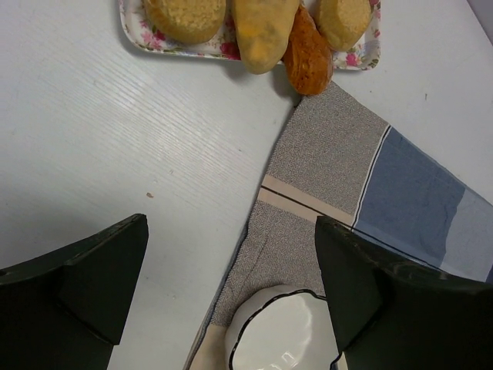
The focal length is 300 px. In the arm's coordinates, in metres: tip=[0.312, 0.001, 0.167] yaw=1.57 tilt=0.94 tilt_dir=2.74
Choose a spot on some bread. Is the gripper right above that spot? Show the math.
Bread: pixel (189, 21)
Spot straight below the gripper: (159, 198)
Offset right in the picture ≈ 0.016 m
Offset up in the picture ≈ 0.149 m
Picture right, in the arm's axes = (cos(yaw), sin(yaw)) = (cos(1.57), sin(1.57)) = (0.001, 1.000)
Picture up, in the arm's axes = (-sin(yaw), cos(yaw)) = (-1.000, 0.001)
Move = offset right × picture right + offset up × picture up = 0.016 × (0.001, 1.000) + 0.149 × (-1.000, 0.001) = (-0.149, 0.016) m
Target = tip + move = (0.312, 0.001) + (-0.149, 0.016) = (0.163, 0.017) m
Distance to move = √((-0.149)² + 0.016²) = 0.150 m
Lined up (within 0.02 m)? 0.150 ≥ 0.02, so no
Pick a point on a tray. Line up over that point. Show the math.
Tray: pixel (363, 57)
Spot straight below the gripper: (159, 198)
Offset right in the picture ≈ 0.248 m
Offset up in the picture ≈ 0.167 m
Picture right, in the arm's axes = (cos(yaw), sin(yaw)) = (cos(1.57), sin(1.57)) = (0.001, 1.000)
Picture up, in the arm's axes = (-sin(yaw), cos(yaw)) = (-1.000, 0.001)
Move = offset right × picture right + offset up × picture up = 0.248 × (0.001, 1.000) + 0.167 × (-1.000, 0.001) = (-0.167, 0.248) m
Target = tip + move = (0.312, 0.001) + (-0.167, 0.248) = (0.145, 0.249) m
Distance to move = √((-0.167)² + 0.248²) = 0.299 m
Lined up already (within 0.02 m)? 0.299 ≥ 0.02, so no
